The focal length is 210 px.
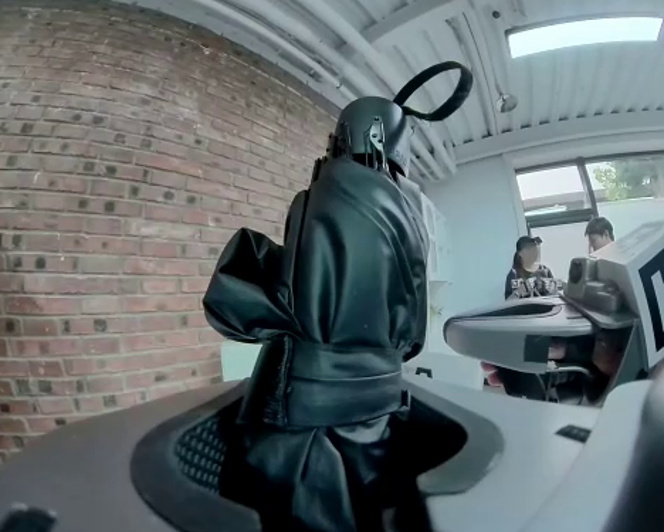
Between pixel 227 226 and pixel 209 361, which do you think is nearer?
pixel 209 361

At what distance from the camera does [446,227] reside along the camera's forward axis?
2.15 m

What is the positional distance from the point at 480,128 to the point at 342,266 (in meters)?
3.03

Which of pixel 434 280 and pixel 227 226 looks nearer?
pixel 227 226

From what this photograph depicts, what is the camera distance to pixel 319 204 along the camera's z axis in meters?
0.09

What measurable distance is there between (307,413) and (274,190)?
962 mm

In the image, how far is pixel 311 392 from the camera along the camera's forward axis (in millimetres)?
69

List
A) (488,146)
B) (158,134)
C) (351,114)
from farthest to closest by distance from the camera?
(488,146)
(158,134)
(351,114)

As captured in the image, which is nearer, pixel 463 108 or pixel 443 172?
pixel 463 108

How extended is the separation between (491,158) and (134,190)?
323.3 cm

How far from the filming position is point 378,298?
8.1cm

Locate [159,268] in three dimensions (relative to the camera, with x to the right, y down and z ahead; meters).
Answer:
(-0.531, 0.002, 0.551)

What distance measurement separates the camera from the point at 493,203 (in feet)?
7.11

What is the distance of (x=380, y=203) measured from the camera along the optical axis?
91 millimetres

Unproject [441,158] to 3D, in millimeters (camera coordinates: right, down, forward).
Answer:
(1145, -1128, 2011)

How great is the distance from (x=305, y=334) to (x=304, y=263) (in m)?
0.03

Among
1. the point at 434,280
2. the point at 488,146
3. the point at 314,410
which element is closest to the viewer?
the point at 314,410

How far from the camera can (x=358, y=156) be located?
0.11 meters

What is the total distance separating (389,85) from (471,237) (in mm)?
1877

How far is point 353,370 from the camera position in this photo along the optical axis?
0.238 ft

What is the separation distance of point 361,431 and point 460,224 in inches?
112.27

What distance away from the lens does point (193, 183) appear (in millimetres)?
648

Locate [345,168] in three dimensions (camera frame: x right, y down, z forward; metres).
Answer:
(0.006, -0.045, 0.095)
